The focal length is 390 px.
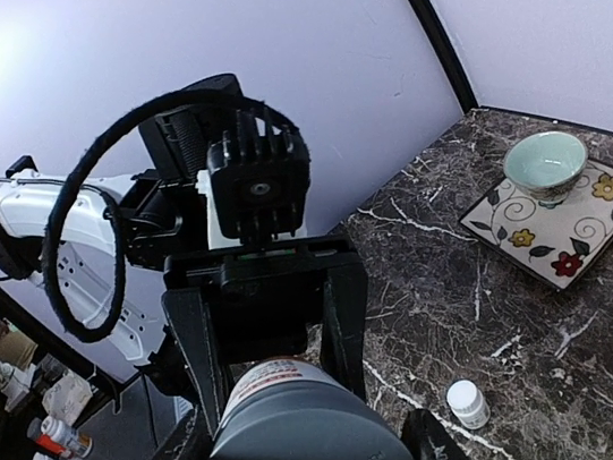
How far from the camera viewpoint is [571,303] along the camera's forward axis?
0.357 meters

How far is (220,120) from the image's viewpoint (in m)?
0.210

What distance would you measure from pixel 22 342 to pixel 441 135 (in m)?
1.530

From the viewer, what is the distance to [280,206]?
14.9 cm

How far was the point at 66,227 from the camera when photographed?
0.309 m

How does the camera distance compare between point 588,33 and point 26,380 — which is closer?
point 588,33

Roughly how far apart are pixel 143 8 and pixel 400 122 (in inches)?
21.47

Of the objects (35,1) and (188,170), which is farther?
(35,1)

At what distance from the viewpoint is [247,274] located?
182 mm

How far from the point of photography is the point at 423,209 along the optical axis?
24.73 inches

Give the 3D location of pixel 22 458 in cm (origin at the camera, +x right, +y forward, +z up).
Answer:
(-235.6, 222.4, -188.2)

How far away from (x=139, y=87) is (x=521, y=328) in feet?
2.143

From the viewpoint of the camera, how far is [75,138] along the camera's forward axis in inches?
22.17

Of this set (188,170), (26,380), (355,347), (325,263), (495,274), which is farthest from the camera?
(26,380)

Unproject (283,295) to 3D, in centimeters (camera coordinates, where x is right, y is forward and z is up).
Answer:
(-1.1, 19.2, -3.3)

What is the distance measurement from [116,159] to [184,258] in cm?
49.8

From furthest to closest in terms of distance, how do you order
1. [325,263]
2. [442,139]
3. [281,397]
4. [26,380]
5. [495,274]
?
[26,380], [442,139], [495,274], [325,263], [281,397]

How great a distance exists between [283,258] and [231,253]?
0.027 metres

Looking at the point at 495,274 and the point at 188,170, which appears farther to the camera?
the point at 495,274

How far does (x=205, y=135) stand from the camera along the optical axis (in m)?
0.216

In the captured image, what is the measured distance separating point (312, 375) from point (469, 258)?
0.455 meters

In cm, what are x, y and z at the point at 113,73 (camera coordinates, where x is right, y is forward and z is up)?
(-31.8, 55.4, 26.0)

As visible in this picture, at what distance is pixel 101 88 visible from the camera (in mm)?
554
